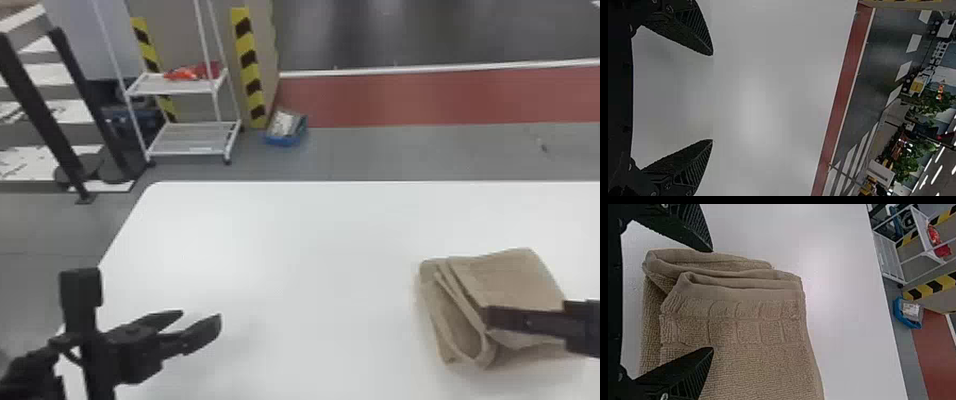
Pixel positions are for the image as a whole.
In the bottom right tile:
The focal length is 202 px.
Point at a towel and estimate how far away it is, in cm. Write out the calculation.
Position in the image: (763, 359)
Edges: (643, 329), (806, 329)
Span in the image = 806 - 643 = 163 px
Real span ≈ 19.8 cm
Depth = focal length × real span / span in the image = 202 × 19.8 / 163 = 24.5 cm
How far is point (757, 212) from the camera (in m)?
0.363
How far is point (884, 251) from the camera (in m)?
2.117
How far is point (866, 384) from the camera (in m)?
0.340
